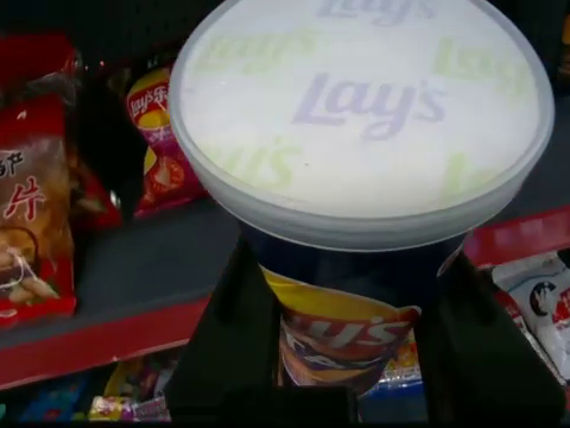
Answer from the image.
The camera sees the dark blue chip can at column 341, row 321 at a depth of three inches.
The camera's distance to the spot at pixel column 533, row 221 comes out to thirteen inches.
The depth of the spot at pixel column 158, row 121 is nineteen inches.
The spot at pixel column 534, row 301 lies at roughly twenty-six inches from the camera.
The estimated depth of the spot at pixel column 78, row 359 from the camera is fifteen inches.
